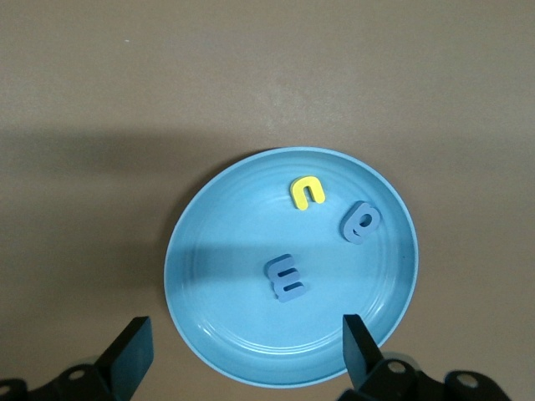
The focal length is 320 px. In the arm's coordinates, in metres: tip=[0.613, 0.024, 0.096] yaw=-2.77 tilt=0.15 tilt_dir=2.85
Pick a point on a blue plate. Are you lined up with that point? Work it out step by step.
Blue plate: pixel (242, 221)
Spot straight below the gripper: (240, 253)
Gap right in the picture ≈ 0.003 m
Gap up in the picture ≈ 0.026 m
Picture right, in the arm's axes = (cos(yaw), sin(yaw)) = (cos(-2.77), sin(-2.77)) = (-0.932, -0.363)
Picture up, in the arm's axes = (-sin(yaw), cos(yaw)) = (0.363, -0.932)
Move = gap right * picture right + gap up * picture up = 0.003 * (-0.932, -0.363) + 0.026 * (0.363, -0.932) = (0.007, -0.025) m
Goal = tip + move = (0.613, 0.024) + (0.007, -0.025) = (0.620, -0.001) m
Distance to move = sqrt(0.007^2 + (-0.025)^2) = 0.026 m
Lined up (within 0.02 m)? 0.026 >= 0.02, so no
